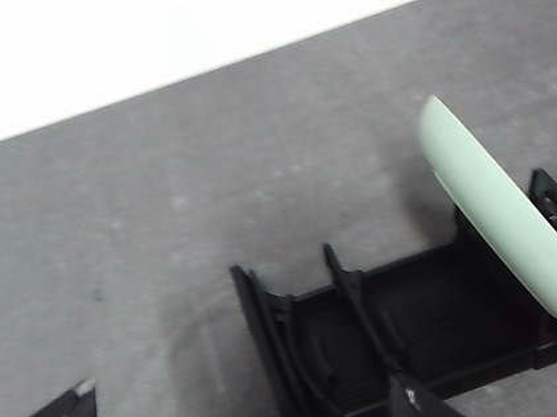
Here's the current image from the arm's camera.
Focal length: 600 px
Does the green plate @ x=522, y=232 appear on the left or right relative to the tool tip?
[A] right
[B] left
[A]
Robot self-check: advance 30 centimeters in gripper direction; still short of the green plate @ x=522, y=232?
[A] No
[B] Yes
[A]
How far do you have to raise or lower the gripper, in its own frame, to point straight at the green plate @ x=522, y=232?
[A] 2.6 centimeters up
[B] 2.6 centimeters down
[B]
